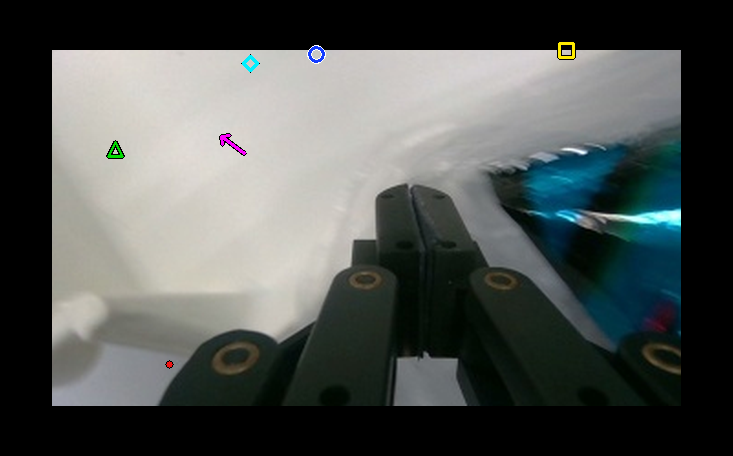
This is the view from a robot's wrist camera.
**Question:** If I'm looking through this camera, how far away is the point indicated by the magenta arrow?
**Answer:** 7.0 in

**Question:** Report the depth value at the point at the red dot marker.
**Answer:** 6.1 in

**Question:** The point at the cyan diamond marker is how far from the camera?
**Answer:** 7.3 in

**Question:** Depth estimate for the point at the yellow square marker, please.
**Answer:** 6.9 in

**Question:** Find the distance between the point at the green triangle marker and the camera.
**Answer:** 7.1 in

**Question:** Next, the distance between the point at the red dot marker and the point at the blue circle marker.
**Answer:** 5.8 in

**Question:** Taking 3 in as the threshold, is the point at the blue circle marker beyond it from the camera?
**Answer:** Yes

